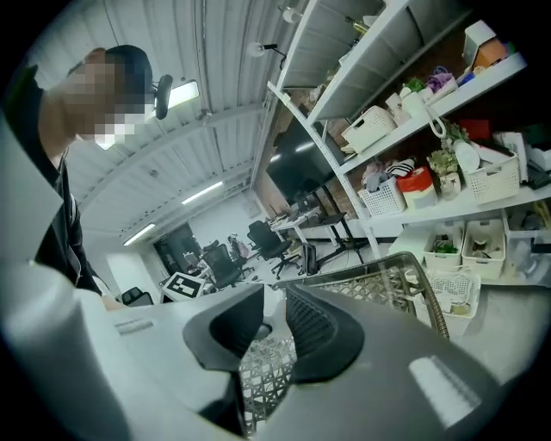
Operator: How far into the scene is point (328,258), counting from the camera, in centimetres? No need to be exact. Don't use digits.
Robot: one hundred seventy-eight centimetres
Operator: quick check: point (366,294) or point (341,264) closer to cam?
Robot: point (366,294)
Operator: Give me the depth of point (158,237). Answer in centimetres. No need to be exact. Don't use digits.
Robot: three hundred eighty centimetres
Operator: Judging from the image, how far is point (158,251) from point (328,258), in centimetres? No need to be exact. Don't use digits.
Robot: five hundred eighty-one centimetres
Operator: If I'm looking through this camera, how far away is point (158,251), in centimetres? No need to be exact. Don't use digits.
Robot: three hundred ninety-nine centimetres
